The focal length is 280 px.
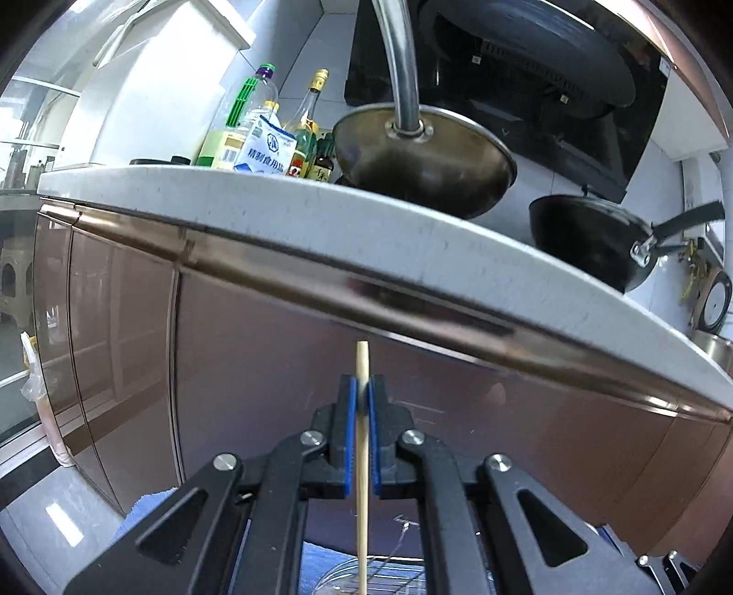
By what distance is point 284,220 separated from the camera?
0.17 m

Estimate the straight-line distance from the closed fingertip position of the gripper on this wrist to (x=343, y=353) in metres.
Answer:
0.05

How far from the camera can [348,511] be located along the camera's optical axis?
0.694 feet

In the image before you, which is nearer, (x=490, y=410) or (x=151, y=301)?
(x=490, y=410)

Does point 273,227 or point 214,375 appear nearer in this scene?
point 273,227

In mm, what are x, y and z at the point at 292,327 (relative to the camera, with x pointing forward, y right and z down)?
(184, -47, 13)

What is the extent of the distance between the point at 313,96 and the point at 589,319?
0.61 m

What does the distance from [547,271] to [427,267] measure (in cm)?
7.9

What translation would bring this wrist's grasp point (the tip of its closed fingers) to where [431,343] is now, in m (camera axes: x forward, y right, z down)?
(0.042, 0.043, -0.012)

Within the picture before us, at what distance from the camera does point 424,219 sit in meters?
0.15

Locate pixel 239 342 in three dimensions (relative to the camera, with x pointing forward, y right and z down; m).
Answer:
(0.192, -0.090, 0.025)

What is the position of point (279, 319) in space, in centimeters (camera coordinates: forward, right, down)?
(18.4, -5.6, 0.8)

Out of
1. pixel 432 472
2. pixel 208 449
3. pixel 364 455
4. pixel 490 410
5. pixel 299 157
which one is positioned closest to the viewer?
pixel 432 472

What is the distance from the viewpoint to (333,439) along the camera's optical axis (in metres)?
0.08

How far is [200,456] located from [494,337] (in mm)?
291

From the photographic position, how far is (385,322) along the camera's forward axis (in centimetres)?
17.4

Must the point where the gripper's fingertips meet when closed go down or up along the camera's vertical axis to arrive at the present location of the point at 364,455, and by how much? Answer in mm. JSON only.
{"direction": "down", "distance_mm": 32}

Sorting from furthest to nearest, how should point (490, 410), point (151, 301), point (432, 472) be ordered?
point (151, 301), point (490, 410), point (432, 472)

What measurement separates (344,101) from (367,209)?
739 mm

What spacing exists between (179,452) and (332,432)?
0.27 metres

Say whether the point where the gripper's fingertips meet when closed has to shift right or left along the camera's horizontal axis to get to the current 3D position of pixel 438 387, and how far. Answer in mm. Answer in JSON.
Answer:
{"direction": "right", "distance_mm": 50}

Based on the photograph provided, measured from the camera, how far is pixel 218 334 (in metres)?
0.19

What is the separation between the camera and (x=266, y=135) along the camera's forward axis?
1.289 ft

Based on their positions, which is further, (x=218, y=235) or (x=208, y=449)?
(x=208, y=449)

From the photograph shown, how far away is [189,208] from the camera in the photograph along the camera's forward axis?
0.17 m

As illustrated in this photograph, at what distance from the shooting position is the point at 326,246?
0.541ft

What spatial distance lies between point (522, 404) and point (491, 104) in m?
0.72
